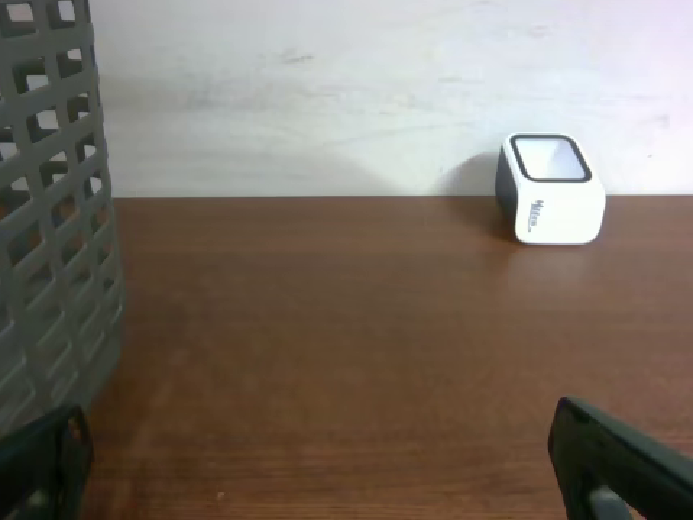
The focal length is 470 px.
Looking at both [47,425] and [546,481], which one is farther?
[546,481]

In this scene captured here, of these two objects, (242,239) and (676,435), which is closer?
(676,435)

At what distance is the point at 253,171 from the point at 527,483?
47.9cm

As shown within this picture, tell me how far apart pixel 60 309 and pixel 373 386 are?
0.678 feet

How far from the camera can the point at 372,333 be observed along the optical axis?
38.6cm

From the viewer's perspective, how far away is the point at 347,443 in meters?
0.293

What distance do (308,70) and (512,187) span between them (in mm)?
272

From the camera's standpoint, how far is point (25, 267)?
211mm

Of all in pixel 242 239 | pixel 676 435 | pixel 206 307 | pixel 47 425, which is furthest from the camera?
pixel 242 239

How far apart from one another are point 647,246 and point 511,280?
0.595 feet

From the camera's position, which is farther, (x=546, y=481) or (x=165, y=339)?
(x=165, y=339)

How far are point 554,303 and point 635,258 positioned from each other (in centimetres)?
14.1

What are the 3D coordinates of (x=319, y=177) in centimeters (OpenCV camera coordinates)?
(-3.7, -10.9, 62.3)

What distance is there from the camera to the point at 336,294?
433mm

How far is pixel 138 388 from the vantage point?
1.074ft

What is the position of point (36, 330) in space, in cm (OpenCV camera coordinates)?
(-15.6, 3.6, 22.7)

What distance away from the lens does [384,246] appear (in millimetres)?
514

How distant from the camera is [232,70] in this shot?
1.815 feet

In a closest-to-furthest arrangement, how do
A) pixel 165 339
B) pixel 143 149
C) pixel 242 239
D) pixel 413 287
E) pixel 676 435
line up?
pixel 676 435 < pixel 165 339 < pixel 413 287 < pixel 242 239 < pixel 143 149

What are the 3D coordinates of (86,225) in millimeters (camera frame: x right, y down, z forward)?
(-153, -20, 267)

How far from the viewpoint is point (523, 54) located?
0.555 m

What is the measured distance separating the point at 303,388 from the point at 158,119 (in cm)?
41.8

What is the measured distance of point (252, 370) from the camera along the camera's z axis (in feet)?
1.137
